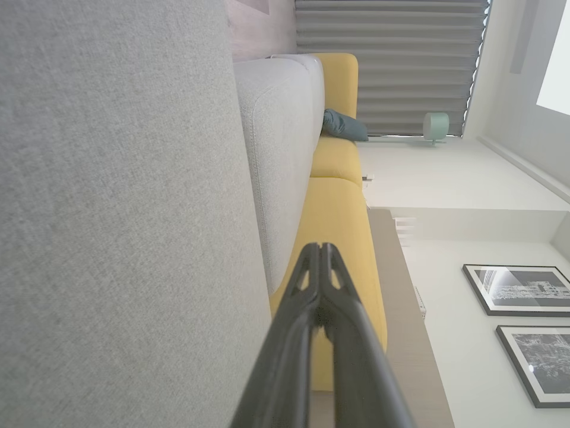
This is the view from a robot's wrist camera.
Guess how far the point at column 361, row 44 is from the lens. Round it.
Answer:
Roughly 3.24 meters.
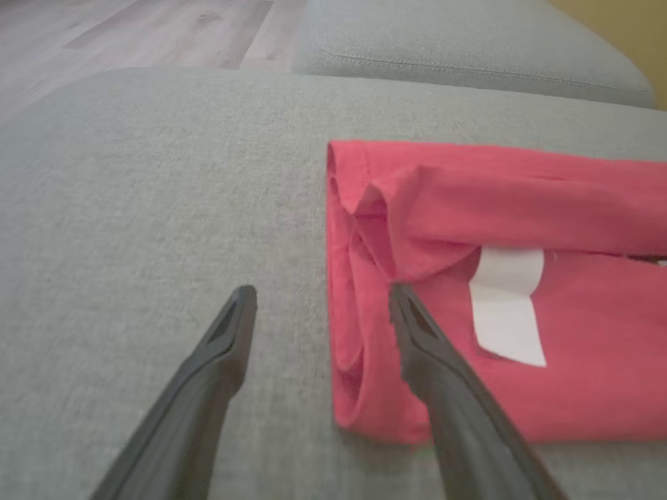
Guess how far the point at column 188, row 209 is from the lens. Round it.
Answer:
Roughly 0.17 meters.
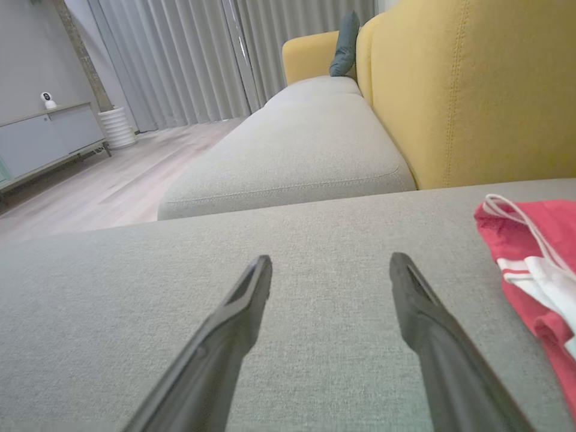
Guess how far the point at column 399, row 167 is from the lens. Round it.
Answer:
Roughly 0.59 meters.
